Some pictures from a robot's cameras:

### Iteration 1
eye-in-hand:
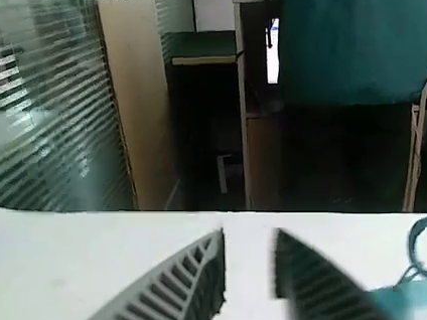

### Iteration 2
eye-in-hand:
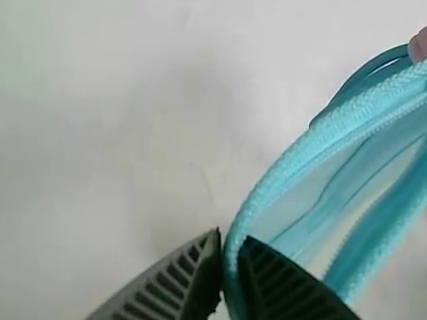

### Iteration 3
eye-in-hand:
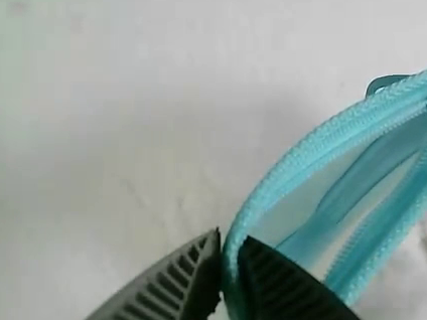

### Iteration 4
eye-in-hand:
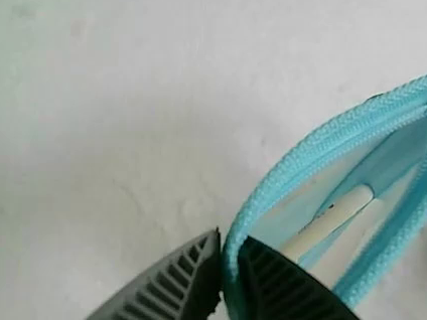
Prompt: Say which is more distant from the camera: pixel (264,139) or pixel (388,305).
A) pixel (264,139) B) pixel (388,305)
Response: A

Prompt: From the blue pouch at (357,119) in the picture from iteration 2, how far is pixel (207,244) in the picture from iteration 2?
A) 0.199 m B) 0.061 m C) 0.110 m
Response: B

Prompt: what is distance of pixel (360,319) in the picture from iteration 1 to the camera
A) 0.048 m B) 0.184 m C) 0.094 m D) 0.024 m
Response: C

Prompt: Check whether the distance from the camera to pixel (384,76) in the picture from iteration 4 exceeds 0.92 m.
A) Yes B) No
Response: B

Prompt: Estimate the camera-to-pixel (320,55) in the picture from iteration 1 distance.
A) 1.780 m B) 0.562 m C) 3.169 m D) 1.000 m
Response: D

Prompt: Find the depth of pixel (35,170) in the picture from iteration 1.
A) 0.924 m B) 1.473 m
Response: A

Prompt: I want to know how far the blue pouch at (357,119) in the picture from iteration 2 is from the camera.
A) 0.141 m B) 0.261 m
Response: A

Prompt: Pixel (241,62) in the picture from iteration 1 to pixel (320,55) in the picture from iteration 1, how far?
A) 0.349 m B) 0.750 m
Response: A

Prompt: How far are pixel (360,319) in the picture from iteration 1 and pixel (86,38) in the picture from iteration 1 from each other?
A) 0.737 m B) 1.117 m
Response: B

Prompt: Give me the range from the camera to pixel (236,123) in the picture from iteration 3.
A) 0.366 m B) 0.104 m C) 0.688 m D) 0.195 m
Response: A

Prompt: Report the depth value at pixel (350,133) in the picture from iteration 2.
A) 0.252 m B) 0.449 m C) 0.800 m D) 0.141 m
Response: D

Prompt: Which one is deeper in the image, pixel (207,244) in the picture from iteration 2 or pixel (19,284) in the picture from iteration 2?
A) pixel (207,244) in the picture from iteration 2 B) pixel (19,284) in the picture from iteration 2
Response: B

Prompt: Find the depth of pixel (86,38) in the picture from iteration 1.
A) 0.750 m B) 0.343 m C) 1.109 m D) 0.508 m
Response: C

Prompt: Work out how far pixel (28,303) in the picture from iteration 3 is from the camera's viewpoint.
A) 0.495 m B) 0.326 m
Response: B

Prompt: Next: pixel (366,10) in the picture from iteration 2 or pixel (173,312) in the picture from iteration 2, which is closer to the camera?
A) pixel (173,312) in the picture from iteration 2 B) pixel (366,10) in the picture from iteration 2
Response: A

